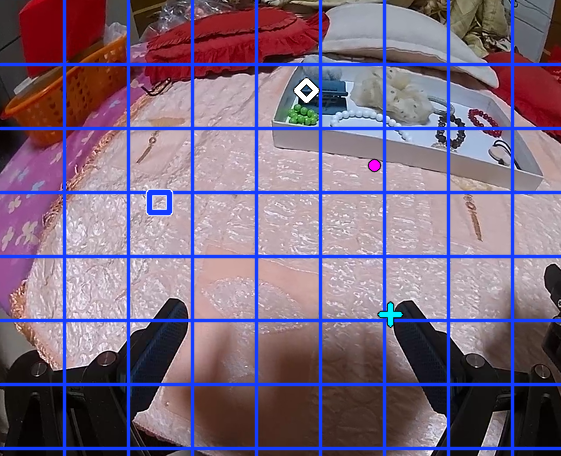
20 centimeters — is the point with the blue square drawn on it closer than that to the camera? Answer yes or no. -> No
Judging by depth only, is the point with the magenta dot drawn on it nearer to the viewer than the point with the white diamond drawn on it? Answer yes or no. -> Yes
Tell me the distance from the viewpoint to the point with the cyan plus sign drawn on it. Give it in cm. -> Around 17.1 centimeters
